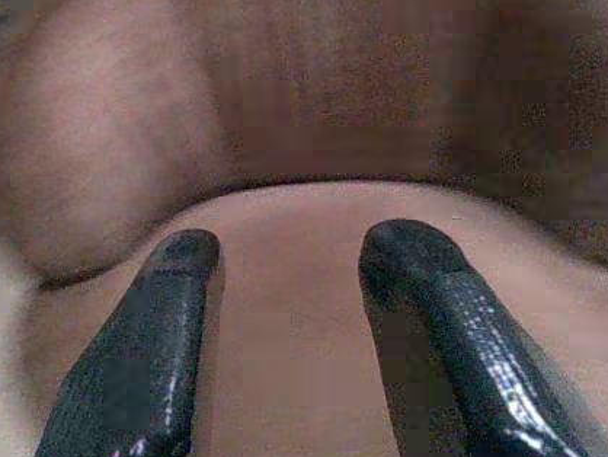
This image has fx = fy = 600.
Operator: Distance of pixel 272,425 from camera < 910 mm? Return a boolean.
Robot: true
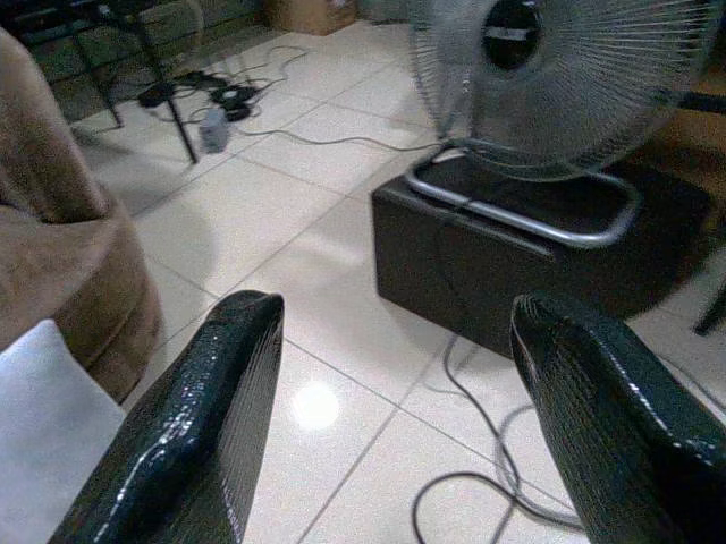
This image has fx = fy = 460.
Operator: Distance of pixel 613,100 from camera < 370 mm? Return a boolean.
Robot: false
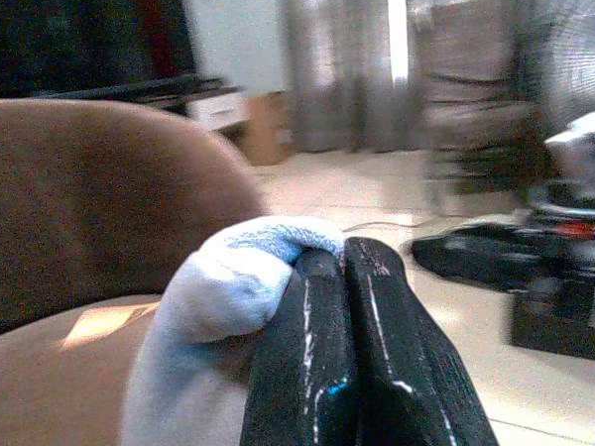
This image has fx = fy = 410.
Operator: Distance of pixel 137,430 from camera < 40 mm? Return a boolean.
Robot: false
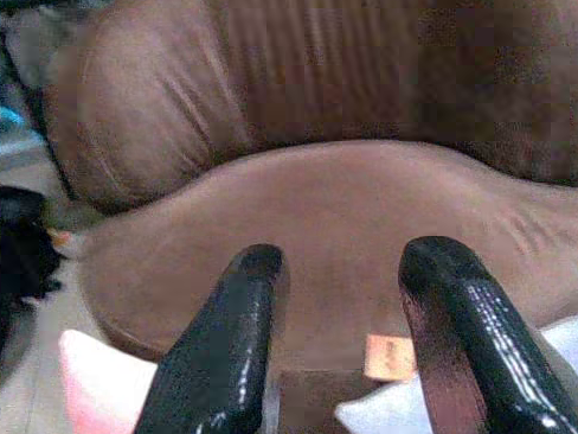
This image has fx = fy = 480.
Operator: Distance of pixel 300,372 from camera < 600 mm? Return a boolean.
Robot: true
